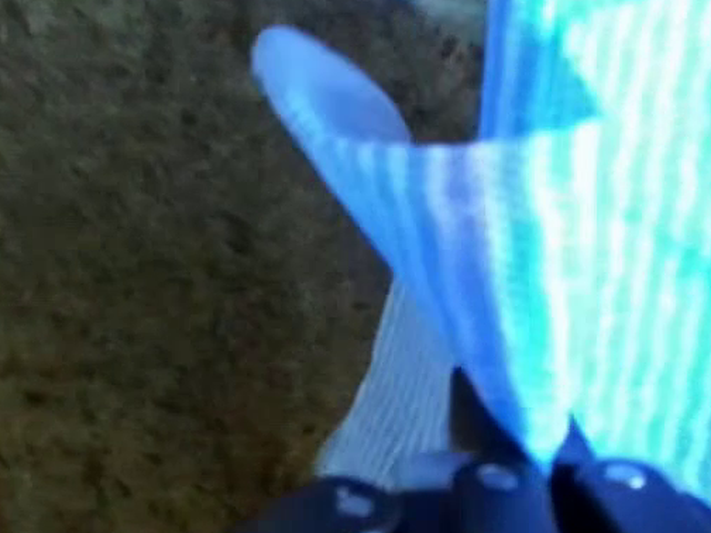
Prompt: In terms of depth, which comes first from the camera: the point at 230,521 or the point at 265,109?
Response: the point at 265,109

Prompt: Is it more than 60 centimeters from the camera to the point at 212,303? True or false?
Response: false

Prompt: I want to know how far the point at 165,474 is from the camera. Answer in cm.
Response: 32.0 centimeters

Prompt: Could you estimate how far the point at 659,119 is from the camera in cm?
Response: 15.4 centimeters

